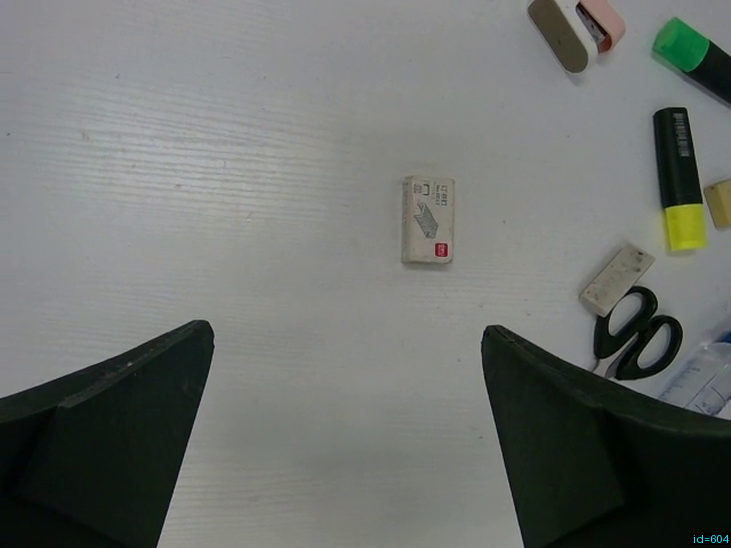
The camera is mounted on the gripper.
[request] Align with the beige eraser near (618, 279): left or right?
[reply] right
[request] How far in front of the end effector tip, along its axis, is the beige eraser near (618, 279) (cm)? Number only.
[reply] 11.2
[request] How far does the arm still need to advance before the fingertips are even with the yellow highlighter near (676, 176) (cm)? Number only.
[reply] 17.9
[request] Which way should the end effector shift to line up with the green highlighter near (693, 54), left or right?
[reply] right
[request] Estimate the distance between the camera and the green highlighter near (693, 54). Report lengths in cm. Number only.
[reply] 31.9
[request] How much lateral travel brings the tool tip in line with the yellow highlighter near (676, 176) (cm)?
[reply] right: 23.1
